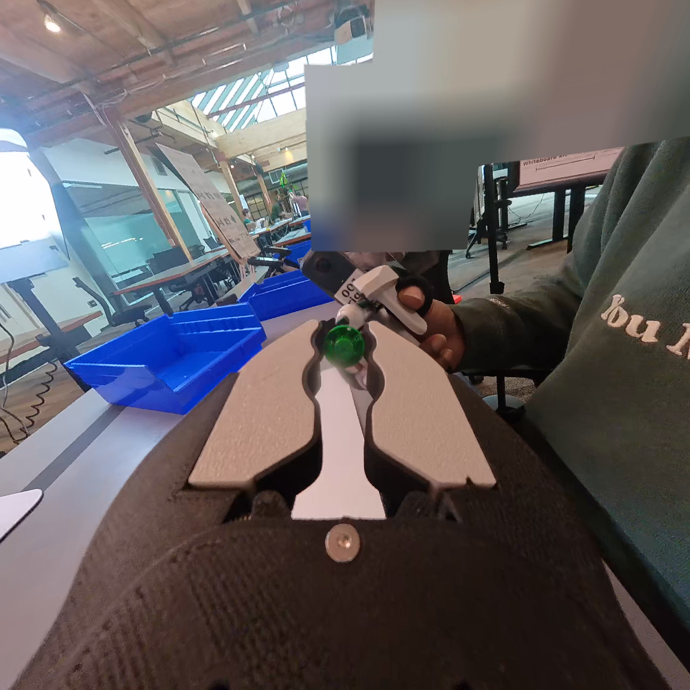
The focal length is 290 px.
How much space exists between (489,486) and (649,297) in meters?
0.193

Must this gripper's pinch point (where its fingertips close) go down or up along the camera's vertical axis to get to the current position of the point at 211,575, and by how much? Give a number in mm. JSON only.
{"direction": "down", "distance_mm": 45}

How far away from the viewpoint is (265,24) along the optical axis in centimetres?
368.6

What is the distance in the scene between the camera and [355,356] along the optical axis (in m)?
0.122

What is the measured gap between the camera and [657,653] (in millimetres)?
138

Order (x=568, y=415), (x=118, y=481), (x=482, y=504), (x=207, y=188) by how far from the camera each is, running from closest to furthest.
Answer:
(x=482, y=504)
(x=568, y=415)
(x=118, y=481)
(x=207, y=188)

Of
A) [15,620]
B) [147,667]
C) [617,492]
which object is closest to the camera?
[147,667]

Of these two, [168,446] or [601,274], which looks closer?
[168,446]

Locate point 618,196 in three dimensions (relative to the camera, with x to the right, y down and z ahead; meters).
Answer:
(0.218, -0.118, 0.231)

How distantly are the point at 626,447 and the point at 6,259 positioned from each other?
103.1 cm

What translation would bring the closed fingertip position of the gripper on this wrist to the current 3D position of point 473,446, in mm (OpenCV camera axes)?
(32, 34, -73)

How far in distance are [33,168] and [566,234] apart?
3833mm

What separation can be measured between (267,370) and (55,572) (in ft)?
1.175

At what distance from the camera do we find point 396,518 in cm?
5.6

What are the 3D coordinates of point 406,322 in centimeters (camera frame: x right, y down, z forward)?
(4.3, -1.6, 20.1)

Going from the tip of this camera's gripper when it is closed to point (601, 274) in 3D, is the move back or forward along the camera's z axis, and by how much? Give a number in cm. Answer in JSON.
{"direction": "forward", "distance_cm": 8.5}

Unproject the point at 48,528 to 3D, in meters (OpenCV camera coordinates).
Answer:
(-0.327, 0.202, 0.319)

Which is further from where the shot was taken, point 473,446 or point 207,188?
point 207,188

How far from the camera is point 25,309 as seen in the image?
4.326 m

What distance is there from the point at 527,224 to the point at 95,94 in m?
6.176

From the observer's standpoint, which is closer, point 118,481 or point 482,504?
point 482,504

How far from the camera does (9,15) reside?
9.406 ft

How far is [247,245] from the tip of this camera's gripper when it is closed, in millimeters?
1244

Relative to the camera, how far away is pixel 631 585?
0.160 meters

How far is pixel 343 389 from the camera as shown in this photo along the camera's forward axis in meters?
0.397

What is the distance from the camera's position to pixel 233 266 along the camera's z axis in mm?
4963

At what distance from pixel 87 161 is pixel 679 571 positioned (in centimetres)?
743.6
